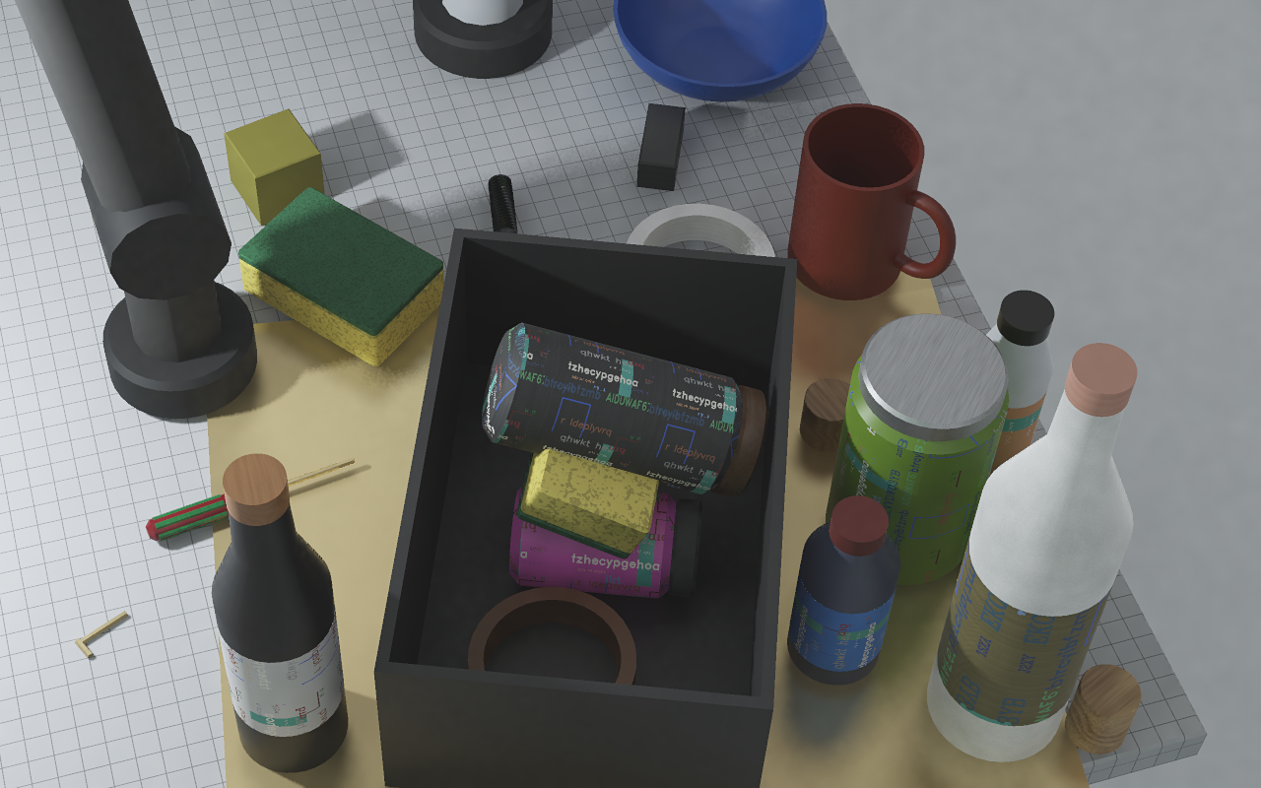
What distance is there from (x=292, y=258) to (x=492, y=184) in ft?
0.49

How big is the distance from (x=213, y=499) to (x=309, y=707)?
0.19 m

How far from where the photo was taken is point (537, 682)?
111.9 centimetres

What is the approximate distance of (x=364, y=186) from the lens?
148.7 cm

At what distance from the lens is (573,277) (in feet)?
4.33

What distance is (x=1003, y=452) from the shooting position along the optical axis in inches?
51.67

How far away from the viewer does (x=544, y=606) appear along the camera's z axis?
1263mm

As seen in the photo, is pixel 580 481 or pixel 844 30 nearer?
pixel 580 481

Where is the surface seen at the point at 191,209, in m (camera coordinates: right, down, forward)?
(-0.242, -0.102, 1.238)

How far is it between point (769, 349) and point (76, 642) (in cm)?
44.0

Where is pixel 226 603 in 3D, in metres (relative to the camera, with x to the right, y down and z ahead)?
(-0.199, 0.103, 1.106)

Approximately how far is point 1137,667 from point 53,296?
703 mm

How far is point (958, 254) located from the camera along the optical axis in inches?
100.72

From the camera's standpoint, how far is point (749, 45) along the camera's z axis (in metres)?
1.58

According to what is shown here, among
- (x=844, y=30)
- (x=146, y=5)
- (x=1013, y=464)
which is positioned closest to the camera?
(x=1013, y=464)

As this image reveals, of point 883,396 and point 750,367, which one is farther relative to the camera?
point 750,367

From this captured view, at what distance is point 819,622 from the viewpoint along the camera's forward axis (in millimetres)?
1220
